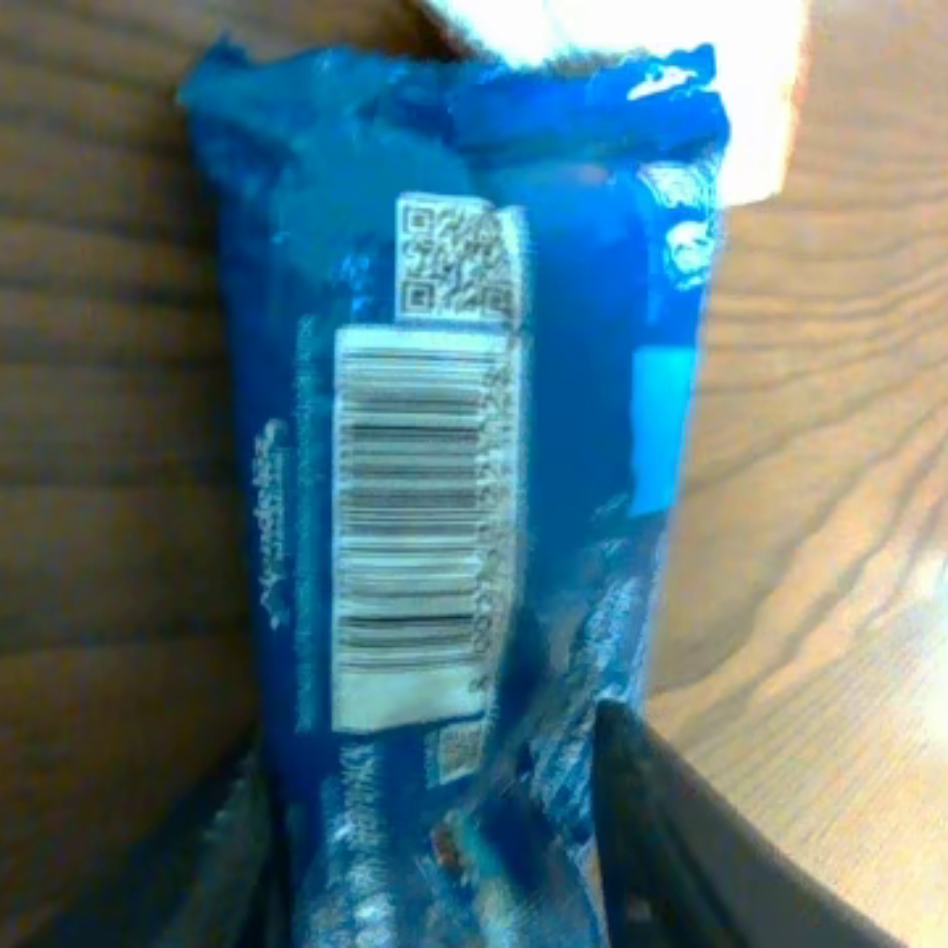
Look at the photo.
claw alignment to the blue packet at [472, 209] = Right: 6 mm, up: 60 mm
